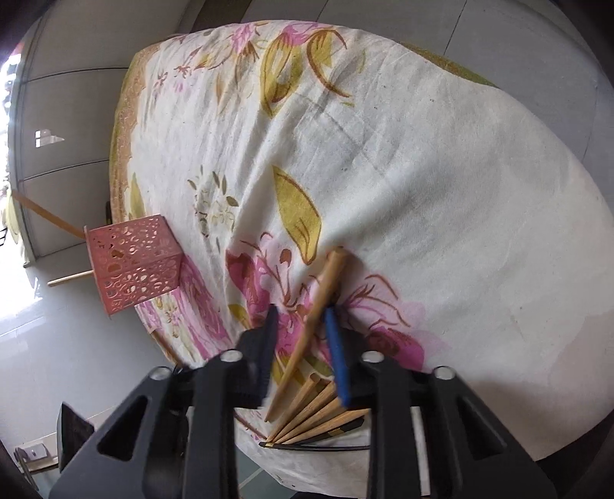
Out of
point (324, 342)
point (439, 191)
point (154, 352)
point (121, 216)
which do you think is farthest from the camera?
point (154, 352)

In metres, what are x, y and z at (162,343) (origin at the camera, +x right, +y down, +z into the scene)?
(-0.311, 0.199, 0.433)

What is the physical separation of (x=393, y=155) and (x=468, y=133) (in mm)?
32

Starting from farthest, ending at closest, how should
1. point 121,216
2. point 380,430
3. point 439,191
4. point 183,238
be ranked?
1. point 121,216
2. point 183,238
3. point 439,191
4. point 380,430

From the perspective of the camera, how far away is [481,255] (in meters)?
0.071

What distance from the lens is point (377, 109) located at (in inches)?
3.14

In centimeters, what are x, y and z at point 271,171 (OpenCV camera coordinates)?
(-1.7, -4.4, 12.1)

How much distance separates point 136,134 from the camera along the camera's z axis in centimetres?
26.0

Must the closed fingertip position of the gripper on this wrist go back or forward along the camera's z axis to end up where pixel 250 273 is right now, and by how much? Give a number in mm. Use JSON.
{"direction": "forward", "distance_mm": 31}

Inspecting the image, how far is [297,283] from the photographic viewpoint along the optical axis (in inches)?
5.28

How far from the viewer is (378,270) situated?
0.332ft

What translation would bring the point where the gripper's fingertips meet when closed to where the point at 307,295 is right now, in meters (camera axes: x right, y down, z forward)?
(0.002, -0.013, 0.003)

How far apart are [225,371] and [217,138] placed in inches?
5.79

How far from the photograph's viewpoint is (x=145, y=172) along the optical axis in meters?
0.258

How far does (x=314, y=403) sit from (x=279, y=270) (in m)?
0.105

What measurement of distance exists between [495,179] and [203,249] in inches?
8.17

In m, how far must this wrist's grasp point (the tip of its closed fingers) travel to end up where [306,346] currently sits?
0.026

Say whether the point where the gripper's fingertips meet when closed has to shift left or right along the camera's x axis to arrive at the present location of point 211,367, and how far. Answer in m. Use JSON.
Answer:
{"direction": "left", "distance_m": 0.033}

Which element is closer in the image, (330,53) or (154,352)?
(330,53)

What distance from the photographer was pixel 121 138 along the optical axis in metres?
0.322

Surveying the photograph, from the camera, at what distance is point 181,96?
16.6 cm

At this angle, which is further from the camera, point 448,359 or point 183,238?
point 183,238

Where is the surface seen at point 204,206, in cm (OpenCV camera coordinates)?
(-8.0, -3.8, 17.8)

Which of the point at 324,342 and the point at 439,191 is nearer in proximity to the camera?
the point at 439,191

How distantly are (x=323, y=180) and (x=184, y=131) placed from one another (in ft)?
0.508

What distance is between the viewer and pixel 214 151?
0.151 meters

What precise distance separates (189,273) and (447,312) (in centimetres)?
23.4
